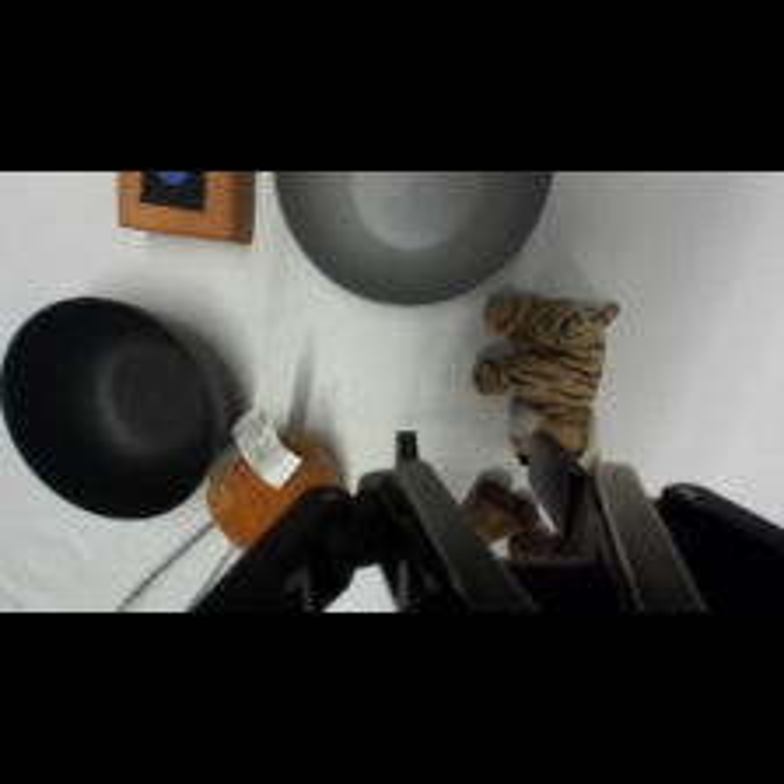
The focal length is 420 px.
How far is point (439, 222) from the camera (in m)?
0.322
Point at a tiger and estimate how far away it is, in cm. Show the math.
Pixel: (558, 369)
Opposite edges: (494, 357), (599, 382)
Apparent size = √((599 − 494)² + (382 − 357)²) = 108 px
Physical size ≈ 7.6 cm
Depth = focal length × physical size / apparent size = 420 × 7.6 / 108 = 29.6 cm
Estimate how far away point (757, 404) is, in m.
0.334
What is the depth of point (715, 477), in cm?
35.0
